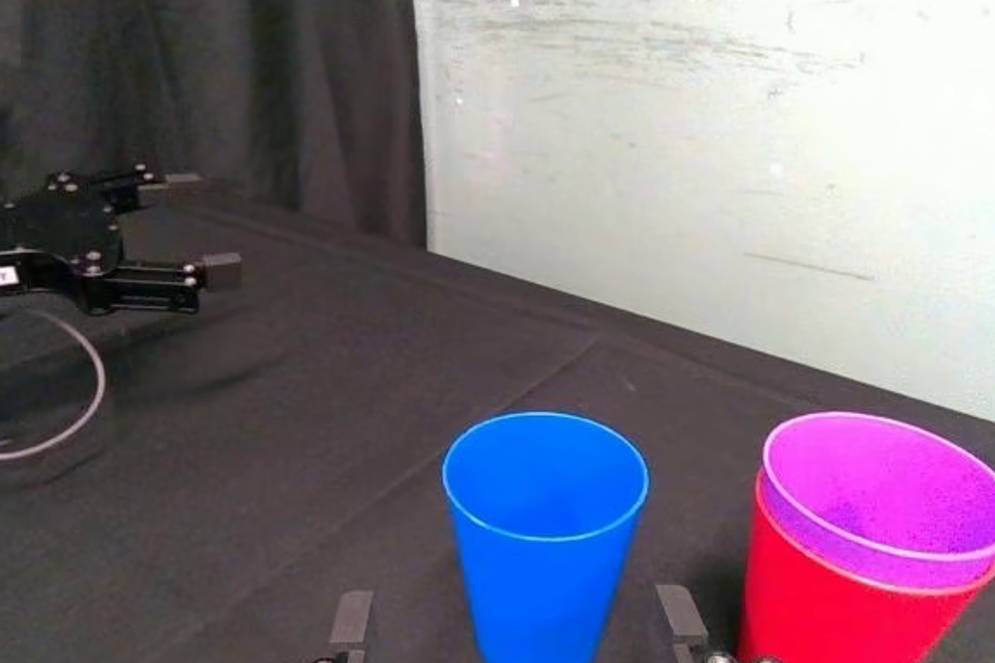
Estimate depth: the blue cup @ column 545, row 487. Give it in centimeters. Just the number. 25.3
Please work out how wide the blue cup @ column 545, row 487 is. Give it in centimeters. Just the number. 5.4
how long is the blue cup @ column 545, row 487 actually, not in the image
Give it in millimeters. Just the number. 92
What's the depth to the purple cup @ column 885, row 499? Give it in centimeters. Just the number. 22.1
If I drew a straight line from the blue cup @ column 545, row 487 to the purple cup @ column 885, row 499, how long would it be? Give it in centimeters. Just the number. 11.2
